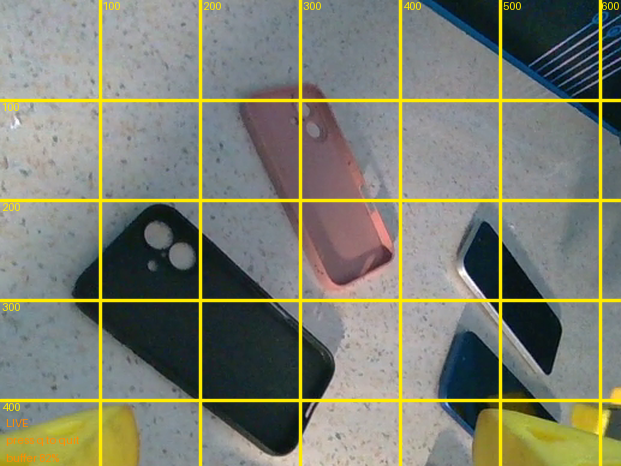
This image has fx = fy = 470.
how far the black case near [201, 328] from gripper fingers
approx 17.6 cm
